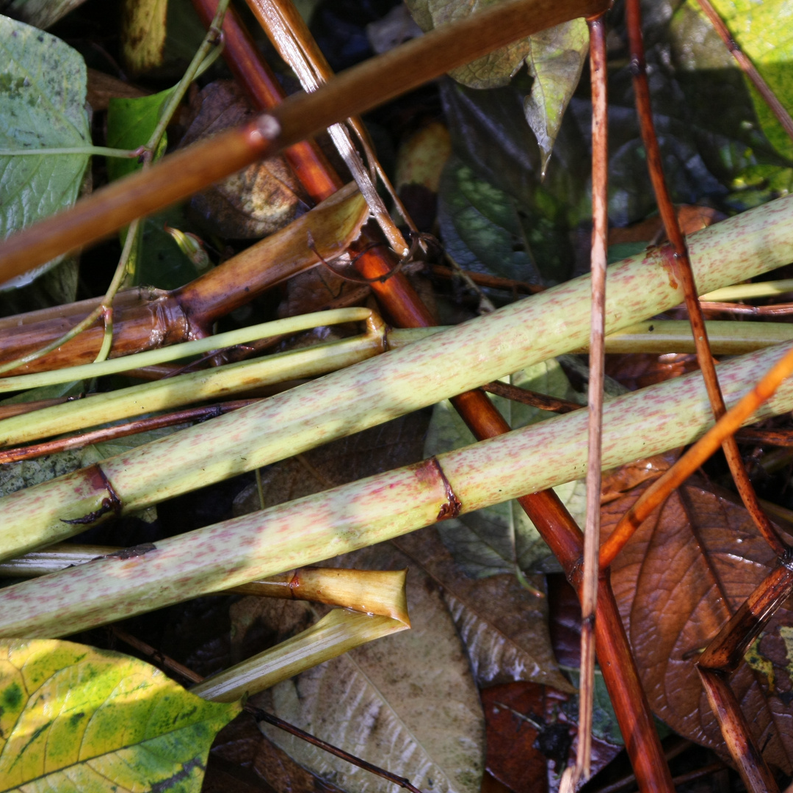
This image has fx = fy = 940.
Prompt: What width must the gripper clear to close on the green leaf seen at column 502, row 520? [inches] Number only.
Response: 2.2

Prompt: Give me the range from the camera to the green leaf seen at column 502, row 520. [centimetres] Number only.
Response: 32.9

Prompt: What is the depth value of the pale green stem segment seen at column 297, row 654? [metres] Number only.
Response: 0.296

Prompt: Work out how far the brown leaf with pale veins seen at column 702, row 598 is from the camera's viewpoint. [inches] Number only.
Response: 12.7

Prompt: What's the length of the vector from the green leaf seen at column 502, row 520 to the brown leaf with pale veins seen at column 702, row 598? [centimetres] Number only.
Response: 7.3

